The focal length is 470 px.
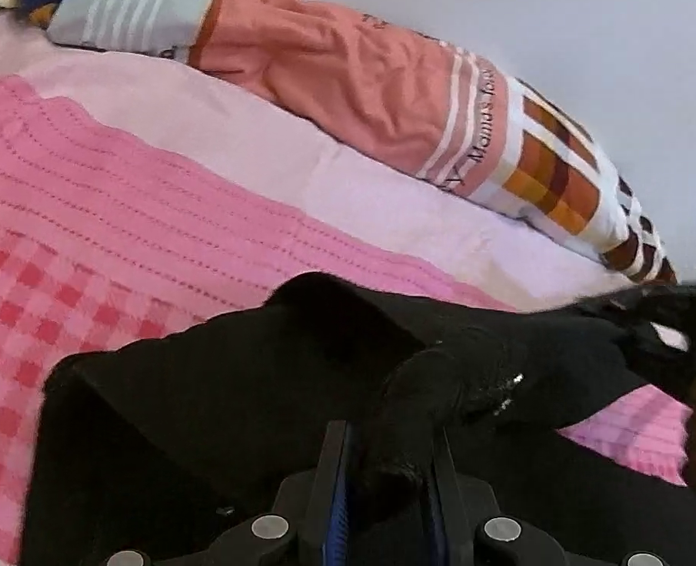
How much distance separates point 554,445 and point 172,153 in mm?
368

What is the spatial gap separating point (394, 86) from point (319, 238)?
217mm

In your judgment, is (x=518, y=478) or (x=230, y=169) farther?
(x=230, y=169)

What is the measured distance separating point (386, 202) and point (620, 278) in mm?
456

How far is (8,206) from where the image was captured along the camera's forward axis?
23.1 centimetres

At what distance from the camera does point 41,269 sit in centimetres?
22.3

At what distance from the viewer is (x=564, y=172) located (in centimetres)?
54.0

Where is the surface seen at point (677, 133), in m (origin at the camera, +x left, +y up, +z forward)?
(-0.557, 0.267, 0.635)

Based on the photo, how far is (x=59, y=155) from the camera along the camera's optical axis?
0.276 m

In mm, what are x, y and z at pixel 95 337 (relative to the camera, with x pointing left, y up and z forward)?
(130, -26, 217)

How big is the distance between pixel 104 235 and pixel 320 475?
23.1cm

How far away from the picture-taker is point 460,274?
0.430 meters

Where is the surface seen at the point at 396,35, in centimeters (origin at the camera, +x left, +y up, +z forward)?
(-5.0, 28.1, 48.1)

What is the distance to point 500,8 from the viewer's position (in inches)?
20.29

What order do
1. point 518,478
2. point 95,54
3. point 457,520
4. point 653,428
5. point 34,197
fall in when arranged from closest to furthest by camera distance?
point 457,520
point 34,197
point 518,478
point 95,54
point 653,428

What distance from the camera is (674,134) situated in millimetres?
637

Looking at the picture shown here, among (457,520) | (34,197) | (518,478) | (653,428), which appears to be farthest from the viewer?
(653,428)

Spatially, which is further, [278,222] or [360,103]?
[360,103]

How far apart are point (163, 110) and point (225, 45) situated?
10.4 cm

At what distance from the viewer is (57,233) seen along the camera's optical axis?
242 mm

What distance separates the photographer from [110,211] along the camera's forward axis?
274 mm

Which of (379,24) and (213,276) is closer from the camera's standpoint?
(213,276)

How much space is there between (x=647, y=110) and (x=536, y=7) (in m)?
0.269
